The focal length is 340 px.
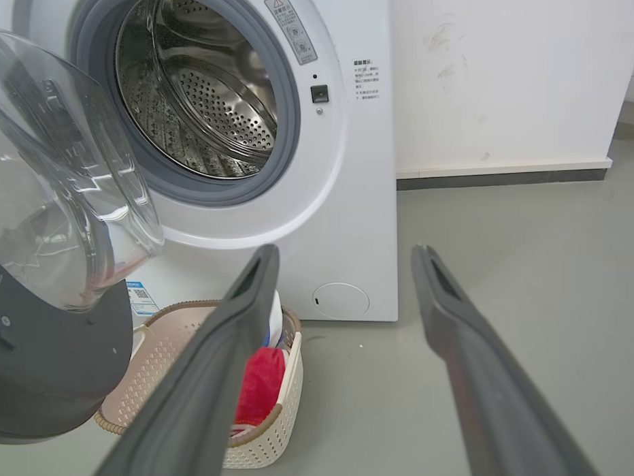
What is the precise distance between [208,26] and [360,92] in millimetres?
519

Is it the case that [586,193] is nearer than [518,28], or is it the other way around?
[518,28]

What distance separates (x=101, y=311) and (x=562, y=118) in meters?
1.172

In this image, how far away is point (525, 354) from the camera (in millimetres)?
611

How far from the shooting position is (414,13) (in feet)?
2.746

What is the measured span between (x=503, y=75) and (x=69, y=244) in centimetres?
103.6

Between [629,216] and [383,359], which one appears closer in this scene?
[383,359]

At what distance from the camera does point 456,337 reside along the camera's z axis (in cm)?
7.9

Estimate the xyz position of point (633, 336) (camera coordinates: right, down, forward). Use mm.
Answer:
(607, 189, 594)

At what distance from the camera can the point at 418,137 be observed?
102.6 cm

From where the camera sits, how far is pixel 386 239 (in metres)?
0.555

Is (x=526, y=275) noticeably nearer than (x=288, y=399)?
No

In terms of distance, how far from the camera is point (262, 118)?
871 mm

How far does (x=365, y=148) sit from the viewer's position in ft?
1.520

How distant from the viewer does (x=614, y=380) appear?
0.540m

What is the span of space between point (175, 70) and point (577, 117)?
1102 millimetres

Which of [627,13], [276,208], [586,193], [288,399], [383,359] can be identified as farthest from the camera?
[586,193]

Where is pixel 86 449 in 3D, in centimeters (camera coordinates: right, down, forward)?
(-41.1, 37.7, 61.1)

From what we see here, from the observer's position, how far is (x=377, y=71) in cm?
40.1

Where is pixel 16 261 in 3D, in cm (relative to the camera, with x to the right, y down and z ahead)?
(-22.2, 1.7, 25.6)

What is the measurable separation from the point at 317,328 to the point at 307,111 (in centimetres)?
46.6

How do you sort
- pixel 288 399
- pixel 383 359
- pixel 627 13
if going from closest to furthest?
pixel 288 399
pixel 383 359
pixel 627 13

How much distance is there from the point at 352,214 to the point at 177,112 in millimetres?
595
